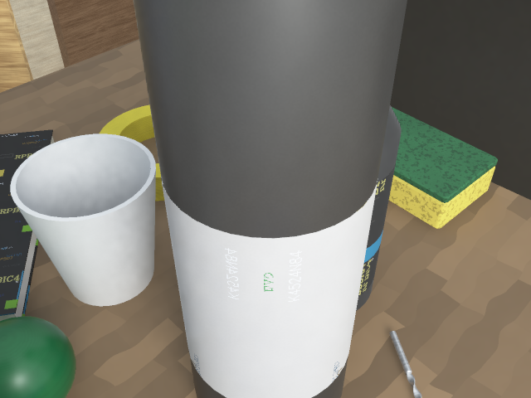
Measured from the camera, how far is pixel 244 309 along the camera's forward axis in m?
0.221

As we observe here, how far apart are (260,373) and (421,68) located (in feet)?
1.951

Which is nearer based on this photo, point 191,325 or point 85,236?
point 191,325

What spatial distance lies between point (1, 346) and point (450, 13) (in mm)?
616

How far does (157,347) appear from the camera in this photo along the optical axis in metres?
0.341

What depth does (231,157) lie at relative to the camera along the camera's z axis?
0.173 metres

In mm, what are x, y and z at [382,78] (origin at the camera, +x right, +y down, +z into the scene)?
(36, -37, 171)

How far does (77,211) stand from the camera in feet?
1.247

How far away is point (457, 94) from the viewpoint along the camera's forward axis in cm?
72.5

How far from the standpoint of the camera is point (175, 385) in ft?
1.054

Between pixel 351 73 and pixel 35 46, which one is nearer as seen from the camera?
pixel 351 73

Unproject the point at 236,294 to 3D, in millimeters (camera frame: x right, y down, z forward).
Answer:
(-11, 37, 216)

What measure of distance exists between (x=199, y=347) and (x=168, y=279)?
127 mm

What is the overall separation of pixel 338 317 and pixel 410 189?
0.203 meters

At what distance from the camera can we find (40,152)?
0.346 m

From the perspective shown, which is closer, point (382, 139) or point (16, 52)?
point (382, 139)

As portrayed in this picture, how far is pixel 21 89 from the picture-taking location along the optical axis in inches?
22.94
